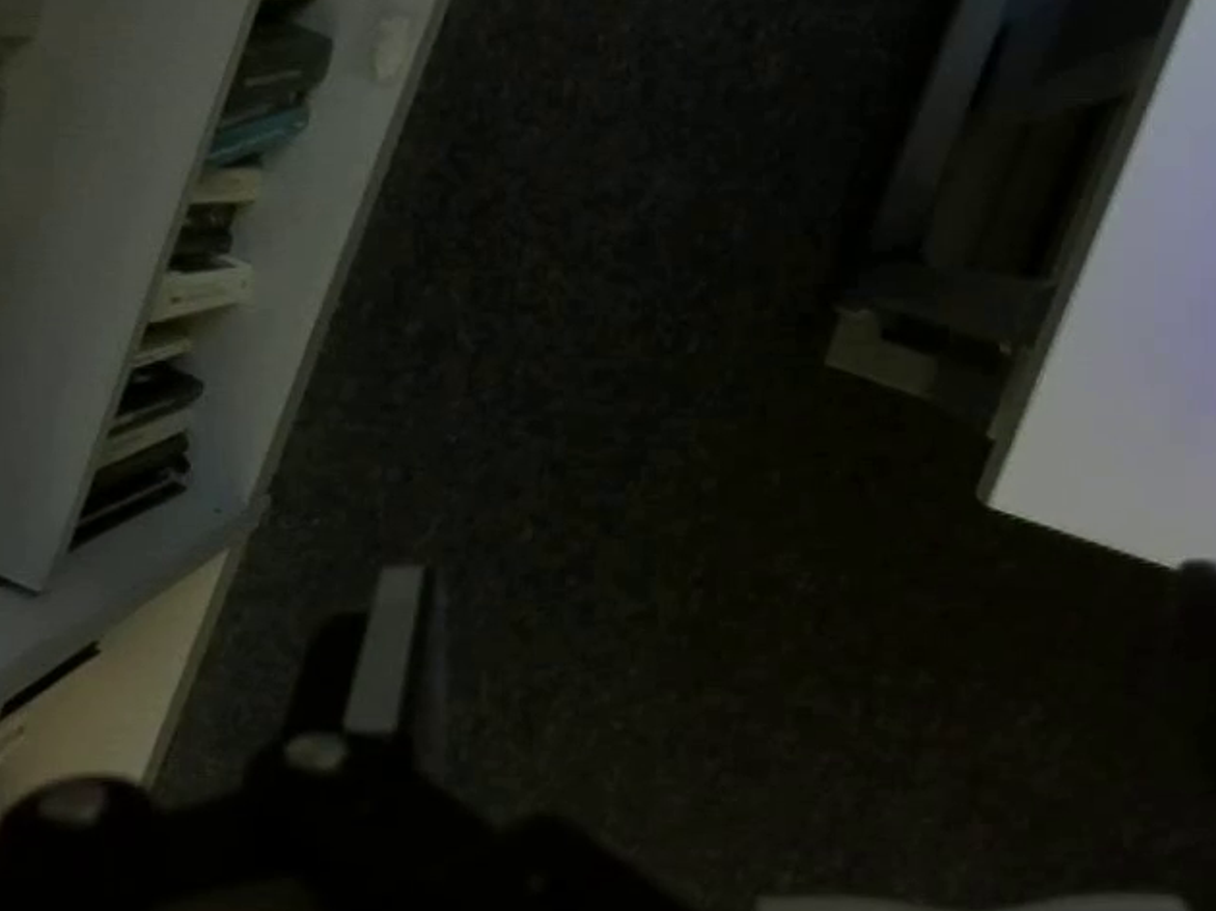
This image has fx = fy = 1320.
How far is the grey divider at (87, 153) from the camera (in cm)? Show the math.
Real span ≈ 13.1 cm
Edge pixels: (5, 125), (185, 188)
Span in pixels = √((185 − 5)² + (188 − 125)²) = 191 px
Depth = focal length × real span / span in pixels = 1320 × 13.1 / 191 = 90.5 cm
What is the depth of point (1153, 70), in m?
0.55
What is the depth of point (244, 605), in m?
1.44
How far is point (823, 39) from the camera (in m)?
1.29
